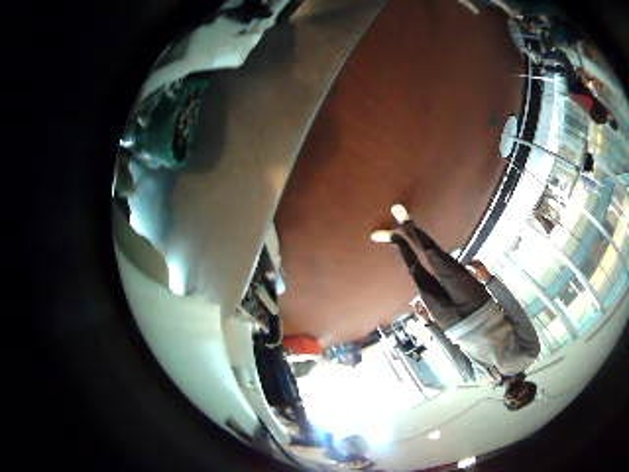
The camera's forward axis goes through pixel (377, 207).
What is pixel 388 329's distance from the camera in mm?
3763

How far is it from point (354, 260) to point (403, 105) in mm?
1316

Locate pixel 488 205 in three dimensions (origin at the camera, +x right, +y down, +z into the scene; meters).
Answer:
(1.843, -0.039, 2.095)

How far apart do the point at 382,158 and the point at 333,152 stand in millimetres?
314

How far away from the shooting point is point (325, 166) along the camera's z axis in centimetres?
79.0

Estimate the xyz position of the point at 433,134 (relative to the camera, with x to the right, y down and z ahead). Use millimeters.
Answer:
(409, -538, 976)

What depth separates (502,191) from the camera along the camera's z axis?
1.89 metres

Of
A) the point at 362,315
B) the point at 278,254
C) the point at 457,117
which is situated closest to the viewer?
the point at 278,254

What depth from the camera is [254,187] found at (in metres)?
0.05

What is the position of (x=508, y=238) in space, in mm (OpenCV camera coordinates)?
(2606, 622, 2294)

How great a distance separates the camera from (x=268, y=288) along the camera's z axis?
1.975ft

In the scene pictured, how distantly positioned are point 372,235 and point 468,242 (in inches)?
85.65

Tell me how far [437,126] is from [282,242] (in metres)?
1.39

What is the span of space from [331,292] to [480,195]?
2.29m

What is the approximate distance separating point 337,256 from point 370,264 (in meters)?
0.42

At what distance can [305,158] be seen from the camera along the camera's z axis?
718 millimetres

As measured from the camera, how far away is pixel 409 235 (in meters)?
1.11

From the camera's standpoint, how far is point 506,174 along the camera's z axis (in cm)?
178.3

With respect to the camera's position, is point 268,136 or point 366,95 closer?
point 268,136

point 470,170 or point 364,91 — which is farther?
point 470,170

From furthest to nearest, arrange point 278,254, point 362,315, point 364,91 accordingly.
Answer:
point 362,315, point 278,254, point 364,91

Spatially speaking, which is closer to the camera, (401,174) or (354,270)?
(401,174)

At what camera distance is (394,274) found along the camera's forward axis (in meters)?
1.85
